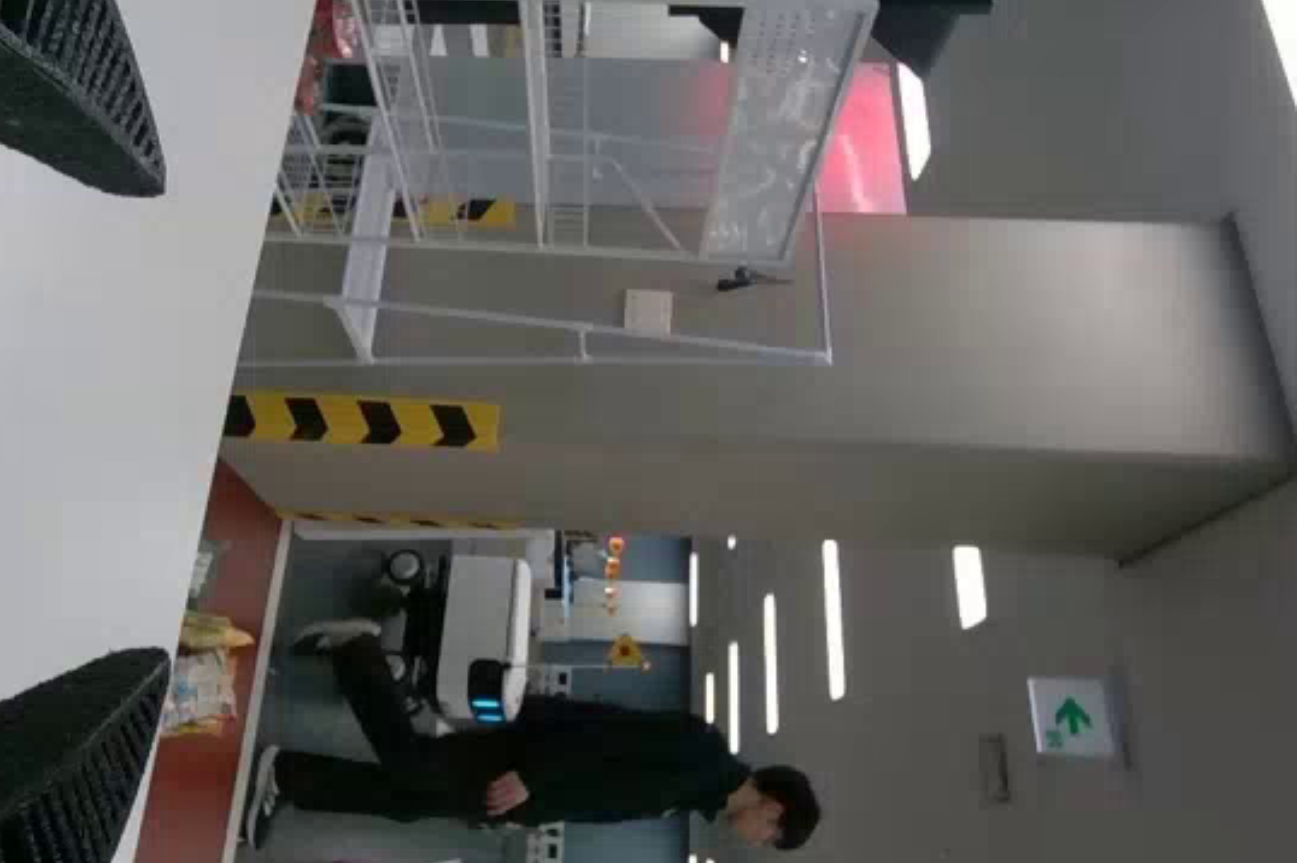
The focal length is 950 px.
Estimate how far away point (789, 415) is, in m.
2.329
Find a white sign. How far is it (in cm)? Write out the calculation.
Pixel: (1069, 707)
Opposite edges: (1033, 718), (1112, 718)
Span in the image = 1112 - 1033 = 79 px
Actual span ~ 23.9 cm
Depth = focal length * actual span / span in the image = 950 * 23.9 / 79 = 287.4 cm
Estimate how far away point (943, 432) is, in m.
2.283
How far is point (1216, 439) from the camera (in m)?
2.236
